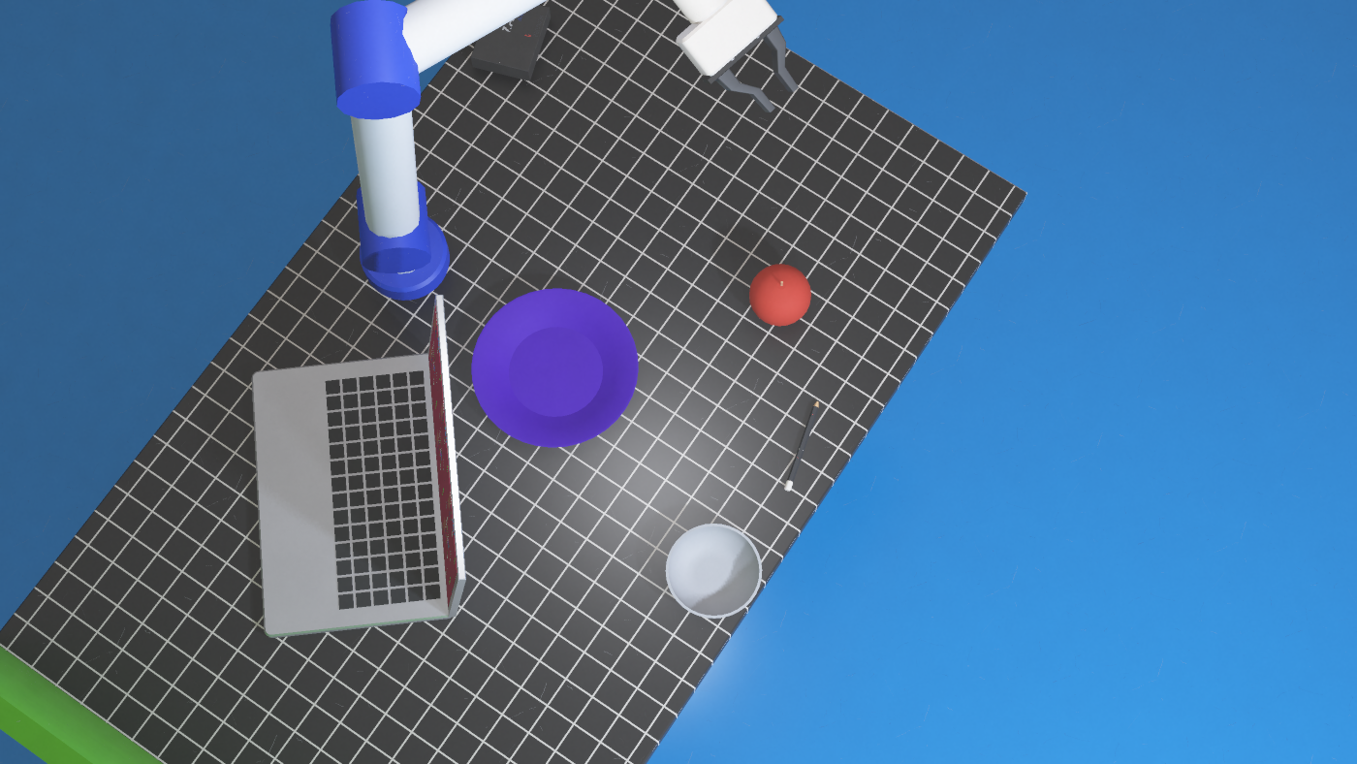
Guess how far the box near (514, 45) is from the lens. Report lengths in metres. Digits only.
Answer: 2.32
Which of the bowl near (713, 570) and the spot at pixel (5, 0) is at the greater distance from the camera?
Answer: spot at pixel (5, 0)
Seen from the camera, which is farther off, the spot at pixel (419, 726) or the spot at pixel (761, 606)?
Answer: spot at pixel (761, 606)
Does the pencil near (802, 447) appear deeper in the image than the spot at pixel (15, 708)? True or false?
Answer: True.
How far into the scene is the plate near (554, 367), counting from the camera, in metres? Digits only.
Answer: 2.23
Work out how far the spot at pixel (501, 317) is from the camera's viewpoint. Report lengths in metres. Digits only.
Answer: 2.23
